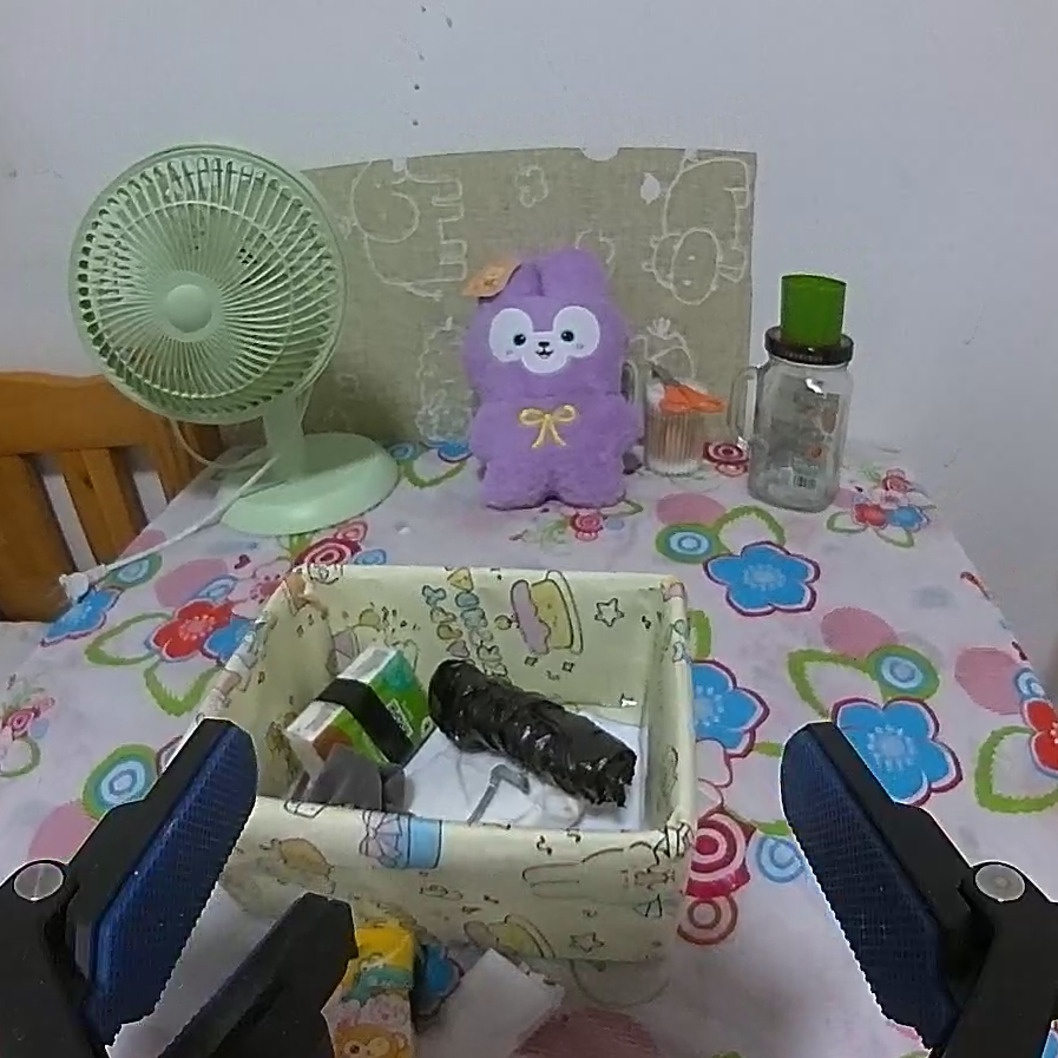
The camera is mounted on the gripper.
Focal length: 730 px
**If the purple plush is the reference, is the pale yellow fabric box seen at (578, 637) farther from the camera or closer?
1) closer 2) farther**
1)

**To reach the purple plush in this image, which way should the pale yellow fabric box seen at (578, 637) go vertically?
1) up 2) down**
1)

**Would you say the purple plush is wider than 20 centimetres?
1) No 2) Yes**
1)

